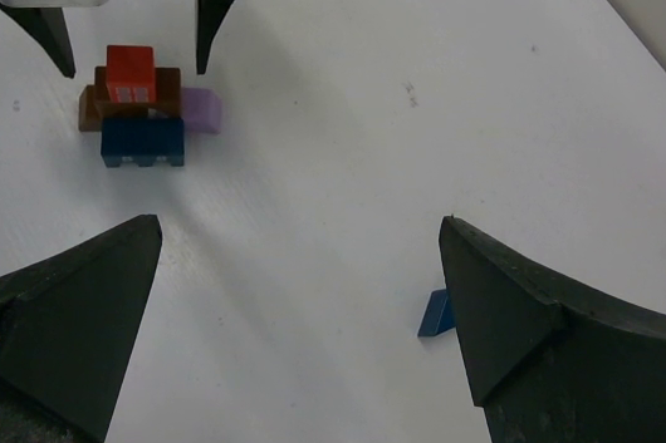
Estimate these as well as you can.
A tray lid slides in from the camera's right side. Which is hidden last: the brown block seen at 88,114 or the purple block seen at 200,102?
the brown block
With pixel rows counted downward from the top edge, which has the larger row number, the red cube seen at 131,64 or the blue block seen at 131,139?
the blue block
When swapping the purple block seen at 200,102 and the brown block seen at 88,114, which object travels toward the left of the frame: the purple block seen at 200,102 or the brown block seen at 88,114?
the purple block
